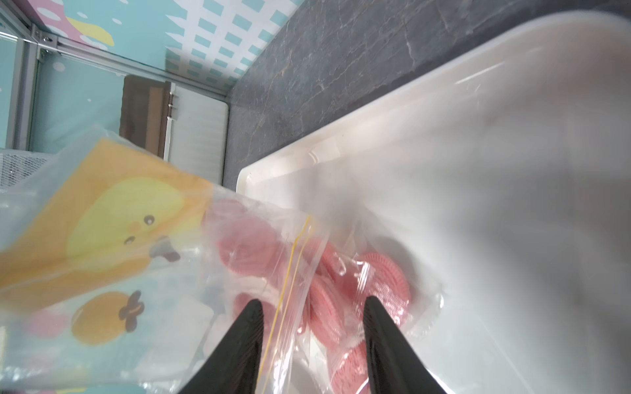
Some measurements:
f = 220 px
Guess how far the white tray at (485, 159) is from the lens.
about 10.8 centimetres
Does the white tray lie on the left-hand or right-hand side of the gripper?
right
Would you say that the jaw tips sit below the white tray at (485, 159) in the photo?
yes
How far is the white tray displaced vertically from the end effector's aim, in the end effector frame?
5.2 centimetres up
